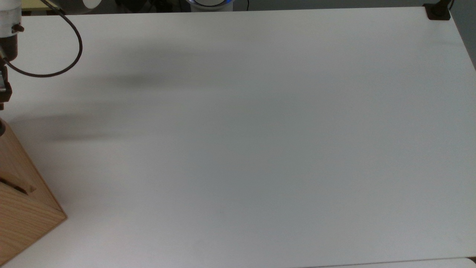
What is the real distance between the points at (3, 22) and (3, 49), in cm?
5.4
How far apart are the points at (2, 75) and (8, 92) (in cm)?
3.0
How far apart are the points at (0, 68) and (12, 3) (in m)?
0.121
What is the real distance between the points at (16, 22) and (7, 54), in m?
0.061
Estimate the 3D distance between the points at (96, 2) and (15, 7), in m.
0.123
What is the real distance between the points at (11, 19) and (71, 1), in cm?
9.8
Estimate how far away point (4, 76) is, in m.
0.585
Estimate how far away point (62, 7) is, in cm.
56.3
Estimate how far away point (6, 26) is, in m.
0.532
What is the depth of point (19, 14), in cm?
54.9
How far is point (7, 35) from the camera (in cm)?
54.3
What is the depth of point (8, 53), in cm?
57.1
